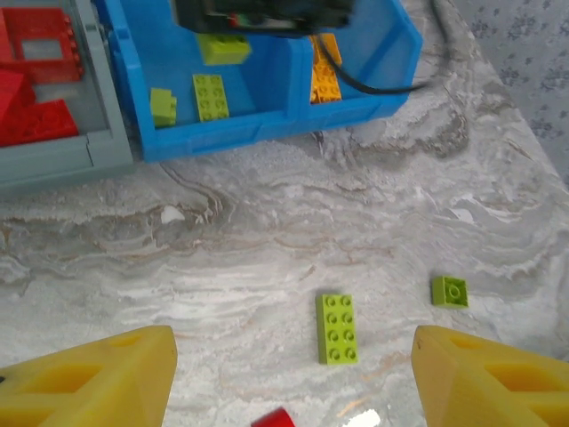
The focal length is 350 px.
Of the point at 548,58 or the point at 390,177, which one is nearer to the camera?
the point at 390,177

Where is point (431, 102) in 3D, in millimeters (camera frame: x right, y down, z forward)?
(212, -165, 516)

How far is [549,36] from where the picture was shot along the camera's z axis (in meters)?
0.583

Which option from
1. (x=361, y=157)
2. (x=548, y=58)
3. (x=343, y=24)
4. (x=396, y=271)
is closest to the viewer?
(x=343, y=24)

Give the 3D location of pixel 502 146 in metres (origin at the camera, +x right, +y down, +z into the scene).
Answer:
(0.329, -0.104, 0.531)

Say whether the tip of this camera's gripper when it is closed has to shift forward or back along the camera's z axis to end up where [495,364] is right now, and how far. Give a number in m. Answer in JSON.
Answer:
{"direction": "back", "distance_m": 0.025}

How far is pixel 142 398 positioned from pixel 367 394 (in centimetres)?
31.1

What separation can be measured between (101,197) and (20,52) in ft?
0.540

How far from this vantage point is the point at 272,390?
0.310 metres

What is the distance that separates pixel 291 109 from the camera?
34.7 cm

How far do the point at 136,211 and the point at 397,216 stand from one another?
0.955 ft

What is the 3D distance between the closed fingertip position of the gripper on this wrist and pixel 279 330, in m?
0.250

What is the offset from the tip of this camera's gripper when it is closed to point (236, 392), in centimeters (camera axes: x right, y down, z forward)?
(-4.7, 12.0, 20.8)

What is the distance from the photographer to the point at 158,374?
8.3 cm

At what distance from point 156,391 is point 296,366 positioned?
0.265 meters

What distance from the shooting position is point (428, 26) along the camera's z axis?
1.914 ft

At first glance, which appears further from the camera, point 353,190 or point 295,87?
point 353,190

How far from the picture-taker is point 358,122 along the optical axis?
425mm

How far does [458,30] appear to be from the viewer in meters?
0.608

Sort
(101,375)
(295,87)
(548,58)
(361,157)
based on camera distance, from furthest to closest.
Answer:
(548,58) → (361,157) → (295,87) → (101,375)

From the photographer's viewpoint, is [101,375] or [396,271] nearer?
[101,375]

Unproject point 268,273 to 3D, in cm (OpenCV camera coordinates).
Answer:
(-2.0, 5.9, 34.8)

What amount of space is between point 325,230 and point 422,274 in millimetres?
127

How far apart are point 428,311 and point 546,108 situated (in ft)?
1.580

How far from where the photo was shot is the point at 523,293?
17.29 inches

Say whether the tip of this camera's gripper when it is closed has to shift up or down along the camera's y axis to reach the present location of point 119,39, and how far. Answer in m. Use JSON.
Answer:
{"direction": "up", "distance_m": 0.167}

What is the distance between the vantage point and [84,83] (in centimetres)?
35.4
